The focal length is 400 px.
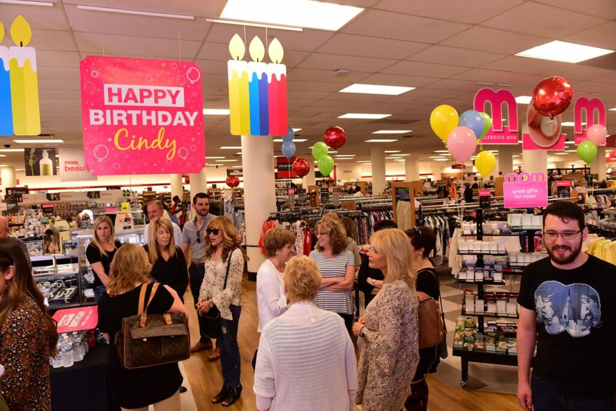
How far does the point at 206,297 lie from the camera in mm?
3432

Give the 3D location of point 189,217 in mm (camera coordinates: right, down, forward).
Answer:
(-3897, 385, 13281)

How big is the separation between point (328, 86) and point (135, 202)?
781 centimetres

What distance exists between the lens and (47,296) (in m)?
3.30

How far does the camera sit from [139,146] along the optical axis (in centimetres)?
287

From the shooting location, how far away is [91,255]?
3631 millimetres

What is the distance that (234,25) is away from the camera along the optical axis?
3.70 meters

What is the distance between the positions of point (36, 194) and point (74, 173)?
3.36 feet

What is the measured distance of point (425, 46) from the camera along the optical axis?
455cm

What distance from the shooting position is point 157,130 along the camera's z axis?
291 centimetres

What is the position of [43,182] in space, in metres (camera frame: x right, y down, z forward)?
(-14.79, -1.30, 22.66)

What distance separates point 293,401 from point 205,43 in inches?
143

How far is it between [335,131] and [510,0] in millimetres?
4217

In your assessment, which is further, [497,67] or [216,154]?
[216,154]

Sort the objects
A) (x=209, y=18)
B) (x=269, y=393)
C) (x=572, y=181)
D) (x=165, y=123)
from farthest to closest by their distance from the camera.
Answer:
(x=572, y=181) → (x=209, y=18) → (x=165, y=123) → (x=269, y=393)

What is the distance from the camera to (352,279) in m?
3.26

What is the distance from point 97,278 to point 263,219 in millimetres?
4132

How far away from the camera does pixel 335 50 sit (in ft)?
14.9

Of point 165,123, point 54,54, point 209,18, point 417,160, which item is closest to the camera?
point 165,123

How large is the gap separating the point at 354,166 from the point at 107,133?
1129 inches

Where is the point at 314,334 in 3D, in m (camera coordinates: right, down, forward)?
(0.03, 0.54, 1.69)
